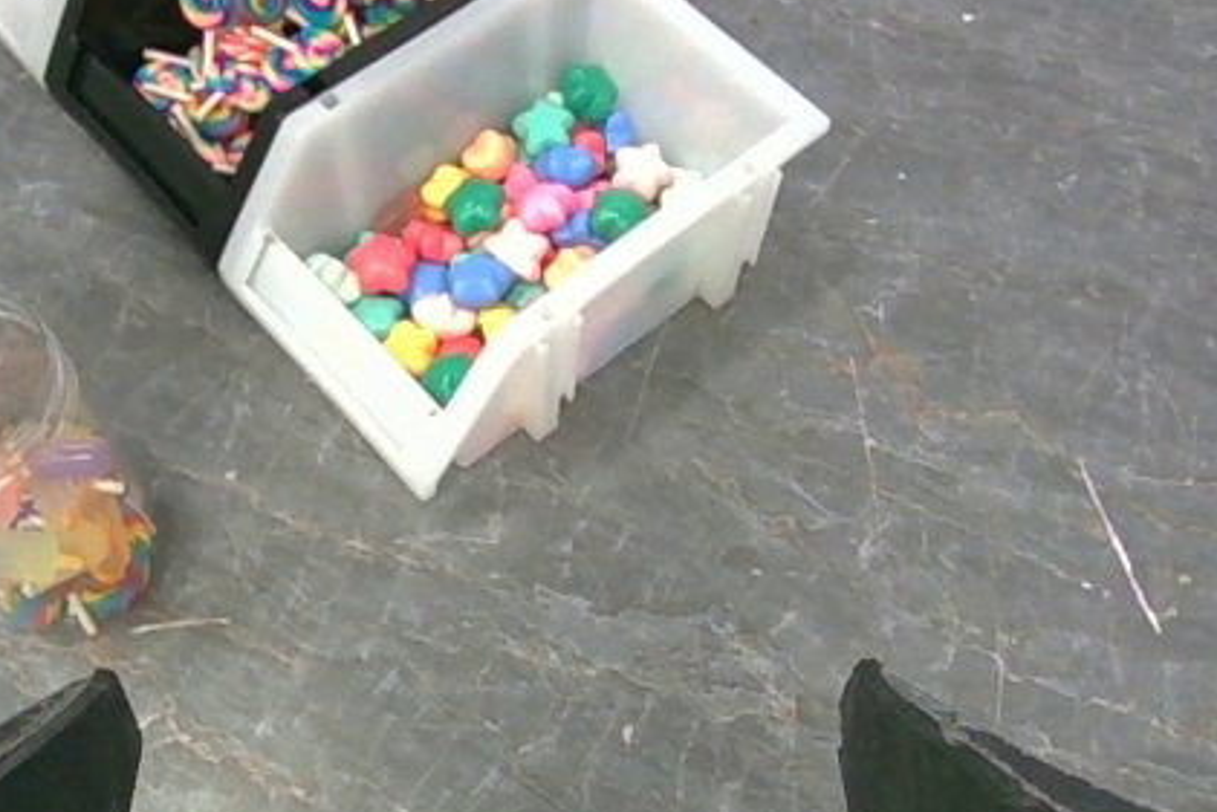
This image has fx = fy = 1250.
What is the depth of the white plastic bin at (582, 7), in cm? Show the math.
Real span ≈ 18.7 cm
Edges: (300, 363), (731, 41)
Span in pixels = √((731 − 300)² + (363 − 41)²) = 538 px
Distance from the camera = focal length × real span / span in pixels = 1250 × 18.7 / 538 = 43.4 cm
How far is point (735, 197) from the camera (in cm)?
41.3
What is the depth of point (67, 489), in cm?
36.1
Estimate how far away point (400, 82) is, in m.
0.430
